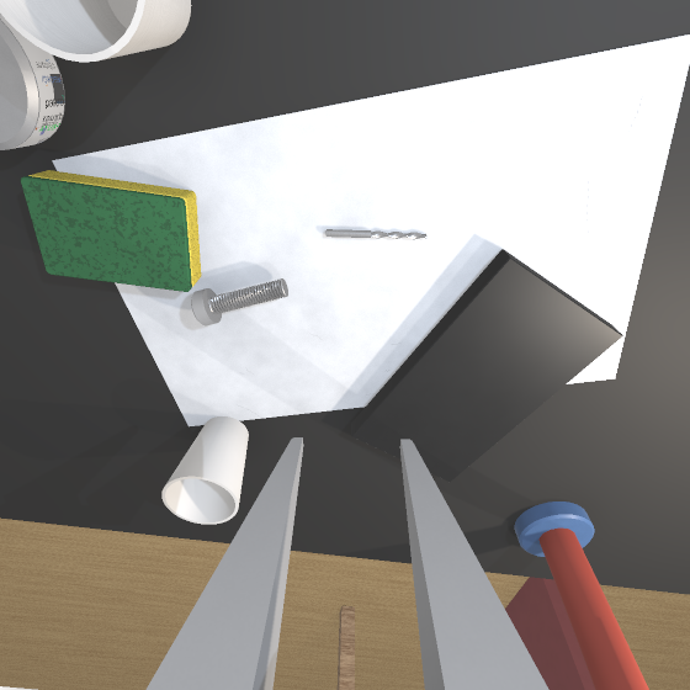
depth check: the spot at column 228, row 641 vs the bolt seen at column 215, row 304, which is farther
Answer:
the bolt seen at column 215, row 304
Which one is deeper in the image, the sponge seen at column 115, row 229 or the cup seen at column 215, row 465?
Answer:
the cup
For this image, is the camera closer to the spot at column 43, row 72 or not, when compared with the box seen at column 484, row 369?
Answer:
yes
